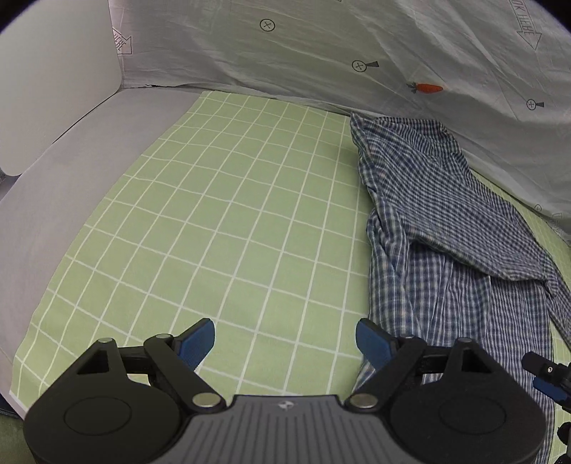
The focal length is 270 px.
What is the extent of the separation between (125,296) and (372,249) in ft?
0.918

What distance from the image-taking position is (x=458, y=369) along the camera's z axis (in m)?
0.067

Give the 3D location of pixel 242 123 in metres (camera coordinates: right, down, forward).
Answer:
(-0.075, -0.233, 0.414)

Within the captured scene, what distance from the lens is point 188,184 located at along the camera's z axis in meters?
0.326

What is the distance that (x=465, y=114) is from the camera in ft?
1.348

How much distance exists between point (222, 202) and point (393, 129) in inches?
12.33

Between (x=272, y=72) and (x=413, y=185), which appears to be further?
(x=272, y=72)

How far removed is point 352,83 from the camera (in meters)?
0.434

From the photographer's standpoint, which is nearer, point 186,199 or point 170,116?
point 186,199

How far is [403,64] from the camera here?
36.6 cm

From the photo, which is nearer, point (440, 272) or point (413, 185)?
point (440, 272)

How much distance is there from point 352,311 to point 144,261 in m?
0.229

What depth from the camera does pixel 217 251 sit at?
0.923 feet

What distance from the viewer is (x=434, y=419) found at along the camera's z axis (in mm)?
47

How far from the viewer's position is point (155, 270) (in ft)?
0.848

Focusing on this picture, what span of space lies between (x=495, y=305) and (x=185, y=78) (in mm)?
738

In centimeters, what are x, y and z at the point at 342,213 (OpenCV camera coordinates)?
(7.2, -5.9, 33.7)
